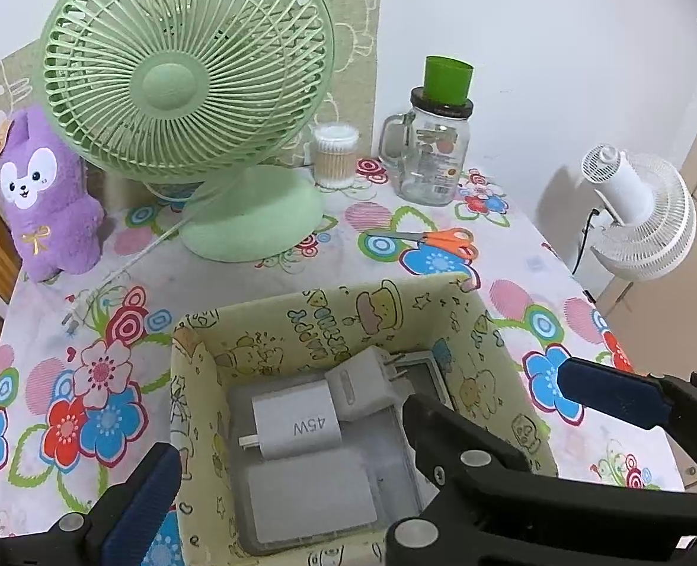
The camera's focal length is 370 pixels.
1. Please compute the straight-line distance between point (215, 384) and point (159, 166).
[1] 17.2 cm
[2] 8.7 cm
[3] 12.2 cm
1
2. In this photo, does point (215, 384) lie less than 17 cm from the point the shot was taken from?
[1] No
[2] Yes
1
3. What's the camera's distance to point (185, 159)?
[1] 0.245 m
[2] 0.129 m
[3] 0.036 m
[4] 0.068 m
1
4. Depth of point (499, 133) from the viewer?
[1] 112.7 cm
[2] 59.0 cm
2
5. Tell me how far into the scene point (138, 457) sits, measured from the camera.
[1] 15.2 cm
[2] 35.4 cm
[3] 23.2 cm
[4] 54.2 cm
3
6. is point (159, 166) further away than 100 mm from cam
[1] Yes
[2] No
1
